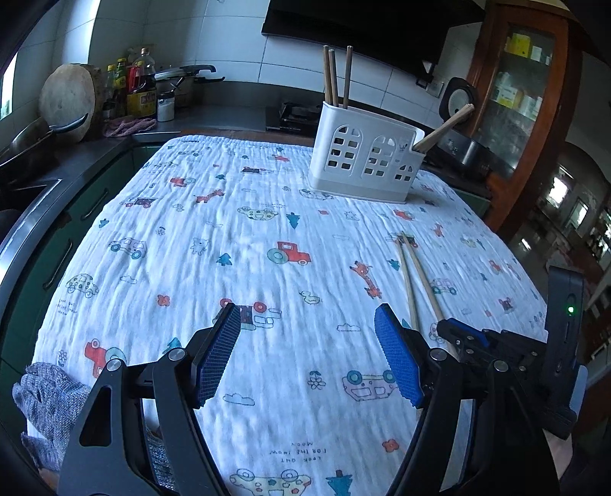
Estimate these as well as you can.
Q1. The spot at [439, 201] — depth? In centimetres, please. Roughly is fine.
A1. Its depth is about 50 centimeters.

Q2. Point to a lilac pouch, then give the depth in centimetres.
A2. I'd need a view that shows the lilac pouch, and this one doesn't.

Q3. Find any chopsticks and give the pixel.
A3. [421, 272]

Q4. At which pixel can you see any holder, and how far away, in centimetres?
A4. [365, 160], 35 centimeters

